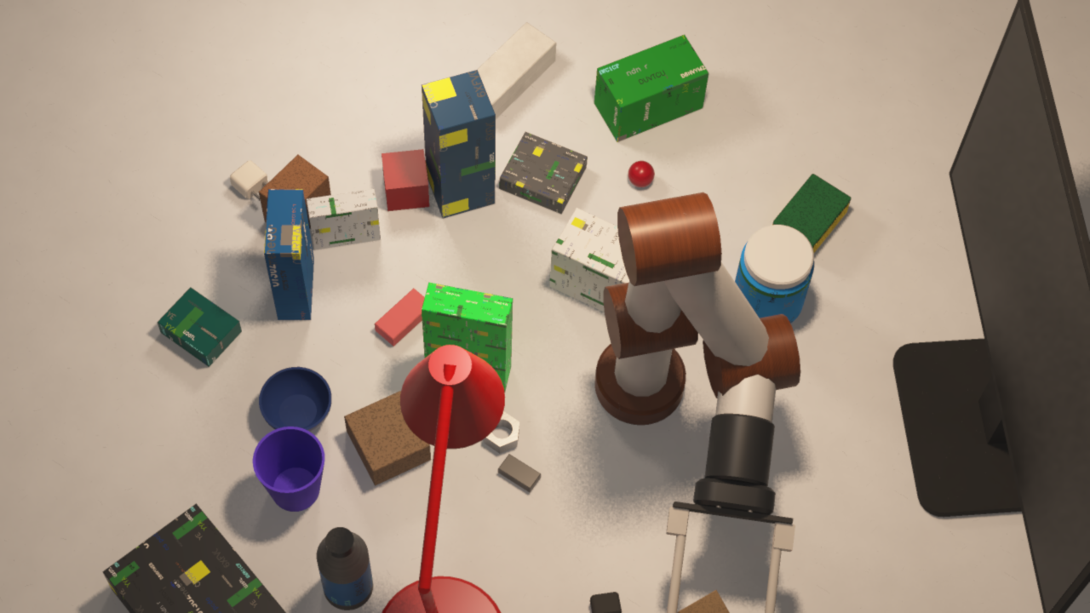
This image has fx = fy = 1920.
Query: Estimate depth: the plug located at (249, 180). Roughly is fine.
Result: roughly 8 ft
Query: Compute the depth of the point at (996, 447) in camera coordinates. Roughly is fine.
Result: roughly 7 ft
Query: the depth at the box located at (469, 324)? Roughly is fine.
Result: roughly 7 ft
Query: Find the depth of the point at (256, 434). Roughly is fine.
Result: roughly 7 ft
